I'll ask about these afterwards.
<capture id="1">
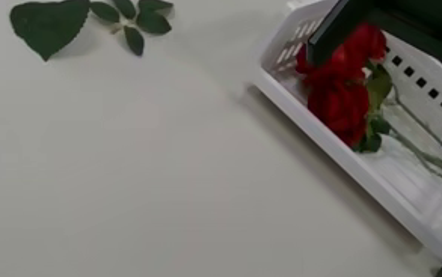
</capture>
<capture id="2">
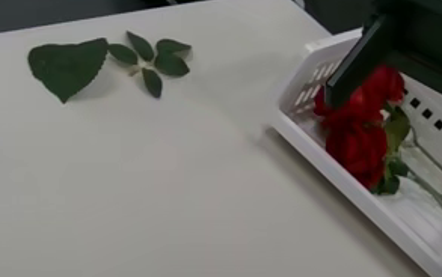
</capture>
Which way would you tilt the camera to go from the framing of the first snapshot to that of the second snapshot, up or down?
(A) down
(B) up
(B) up
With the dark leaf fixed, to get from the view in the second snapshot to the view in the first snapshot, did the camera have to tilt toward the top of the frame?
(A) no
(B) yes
(A) no
